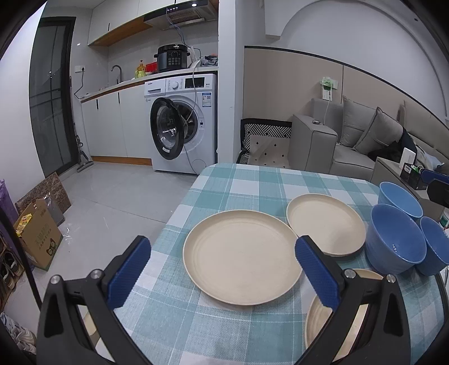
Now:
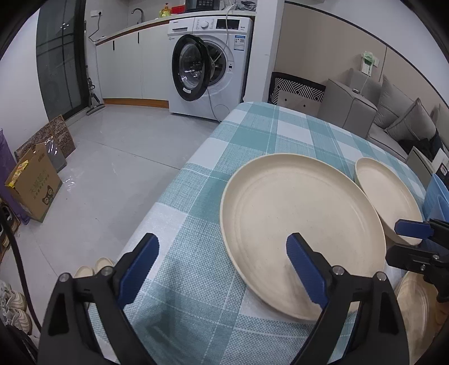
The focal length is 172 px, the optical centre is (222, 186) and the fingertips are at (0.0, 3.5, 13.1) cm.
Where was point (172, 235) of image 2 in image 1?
[160, 267]
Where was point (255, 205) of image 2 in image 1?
[206, 247]
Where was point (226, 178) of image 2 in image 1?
[190, 232]
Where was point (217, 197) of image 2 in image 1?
[182, 245]
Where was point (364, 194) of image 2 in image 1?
[288, 227]
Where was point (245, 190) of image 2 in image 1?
[200, 239]
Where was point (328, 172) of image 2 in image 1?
[262, 217]
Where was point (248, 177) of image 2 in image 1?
[201, 231]
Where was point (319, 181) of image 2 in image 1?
[255, 224]
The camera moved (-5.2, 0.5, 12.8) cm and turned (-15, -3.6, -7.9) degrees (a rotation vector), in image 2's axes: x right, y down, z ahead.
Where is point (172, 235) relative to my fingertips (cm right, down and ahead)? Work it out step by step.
Match in image 1: (160, 267)
Lens distortion: too large to triangulate
Depth ≈ 15.0 cm
Right of the camera ≈ -4.7 cm
Down from the camera ≈ 4.6 cm
From the fingertips = (right, down, depth) - fingertips = (-4.7, 4.6, 15.0) - (0.0, 3.5, 13.1) = (-4.7, 1.1, 1.9) cm
Would closing now pinch that exact spot? no
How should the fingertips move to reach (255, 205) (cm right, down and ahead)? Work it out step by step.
Match in image 1: (206, 247)
Lens distortion: small
With the camera's turn undone = (206, 247) rotated by (15, 3.6, 7.9) degrees = (213, 198)
Disparity in x = 213 - 255 = -42 px
Pixels from centre = 213 - 222 = -9 px
Depth = (focal length · move right - pixels from centre · move ahead) / disparity = (172 · (-5.2) - (-9) · 12.8) / (-42) = (-894.4 - (-115.2)) / (-42) = -779.2 / (-42) = 18.6 cm
Right of the camera = (x - centre x) · depth / focal length = (255 - 222) · 18.6 / 172 = 3.6 cm
Down from the camera = (y - centre y) · depth / focal length = (205 - 186) · 18.6 / 172 = 2.1 cm
From the fingertips = (right, down, depth) - fingertips = (3.6, 2.1, 18.6) - (0.0, 3.5, 13.1) = (3.6, -1.4, 5.5) cm
Would closing now pinch that exact spot? no
